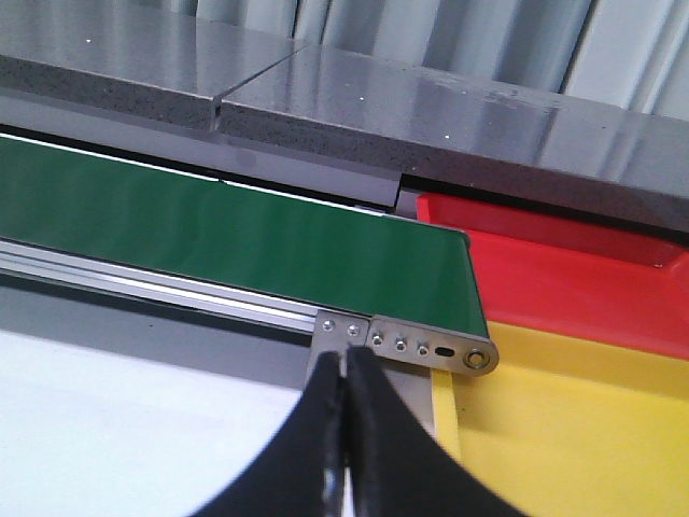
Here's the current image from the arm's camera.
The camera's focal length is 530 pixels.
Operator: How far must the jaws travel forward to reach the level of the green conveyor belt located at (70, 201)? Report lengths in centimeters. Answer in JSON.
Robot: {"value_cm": 27.2}
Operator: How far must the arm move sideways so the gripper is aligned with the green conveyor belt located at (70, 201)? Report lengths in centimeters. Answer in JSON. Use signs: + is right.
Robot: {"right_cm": -20.0}
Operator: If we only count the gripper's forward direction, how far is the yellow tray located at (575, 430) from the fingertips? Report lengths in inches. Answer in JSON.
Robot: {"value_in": 7.9}
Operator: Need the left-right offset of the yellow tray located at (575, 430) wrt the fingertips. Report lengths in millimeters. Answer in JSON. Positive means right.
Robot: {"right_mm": 155}
